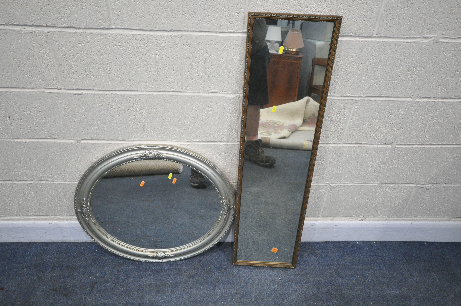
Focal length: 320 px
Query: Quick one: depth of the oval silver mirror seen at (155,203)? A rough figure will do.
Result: Roughly 5 feet.
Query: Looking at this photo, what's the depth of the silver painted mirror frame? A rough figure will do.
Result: It's about 5 feet away.
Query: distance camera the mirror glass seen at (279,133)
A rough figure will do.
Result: The camera is 4 feet from the mirror glass seen at (279,133).
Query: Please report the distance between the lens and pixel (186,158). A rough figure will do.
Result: I'd estimate 5 feet.
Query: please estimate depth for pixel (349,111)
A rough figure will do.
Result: I'd estimate 5 feet.
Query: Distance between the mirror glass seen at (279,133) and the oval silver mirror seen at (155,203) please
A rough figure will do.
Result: Estimated: 2 feet.
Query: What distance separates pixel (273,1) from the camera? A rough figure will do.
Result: It's about 4 feet away.
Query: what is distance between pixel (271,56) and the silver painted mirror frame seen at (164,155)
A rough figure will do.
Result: Looks like 2 feet.
